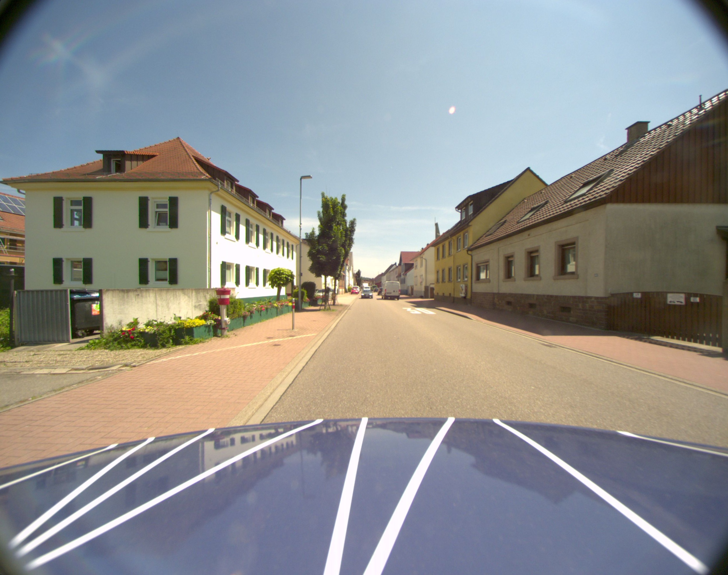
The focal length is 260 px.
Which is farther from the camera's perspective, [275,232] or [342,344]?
[275,232]

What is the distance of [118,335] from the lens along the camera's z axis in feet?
23.5

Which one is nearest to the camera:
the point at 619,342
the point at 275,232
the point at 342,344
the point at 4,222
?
the point at 342,344

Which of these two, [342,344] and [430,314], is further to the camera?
[430,314]

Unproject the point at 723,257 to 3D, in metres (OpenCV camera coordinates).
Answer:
(12.67, -1.18, 9.04)

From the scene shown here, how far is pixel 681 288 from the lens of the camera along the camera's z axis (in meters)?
9.07

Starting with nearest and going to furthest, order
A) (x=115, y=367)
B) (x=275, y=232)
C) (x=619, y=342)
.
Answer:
(x=115, y=367) < (x=619, y=342) < (x=275, y=232)

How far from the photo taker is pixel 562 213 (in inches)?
433

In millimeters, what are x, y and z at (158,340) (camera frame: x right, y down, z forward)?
(-5056, 1235, 6239)

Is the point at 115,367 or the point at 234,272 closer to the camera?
the point at 115,367

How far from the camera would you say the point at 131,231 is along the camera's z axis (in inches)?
589

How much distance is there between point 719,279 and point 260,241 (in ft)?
83.8

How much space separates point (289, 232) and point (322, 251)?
1922 cm

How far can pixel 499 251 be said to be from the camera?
16.4m

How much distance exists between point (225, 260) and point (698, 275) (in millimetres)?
22451

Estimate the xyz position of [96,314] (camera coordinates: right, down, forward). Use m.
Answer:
(-8.18, 0.75, 7.77)

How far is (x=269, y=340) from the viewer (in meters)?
7.73

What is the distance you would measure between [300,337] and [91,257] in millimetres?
15909

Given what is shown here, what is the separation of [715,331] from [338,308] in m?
16.0

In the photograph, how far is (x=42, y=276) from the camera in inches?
599

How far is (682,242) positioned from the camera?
9.03 m

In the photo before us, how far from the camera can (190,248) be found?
1492cm

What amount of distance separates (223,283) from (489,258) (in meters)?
17.9
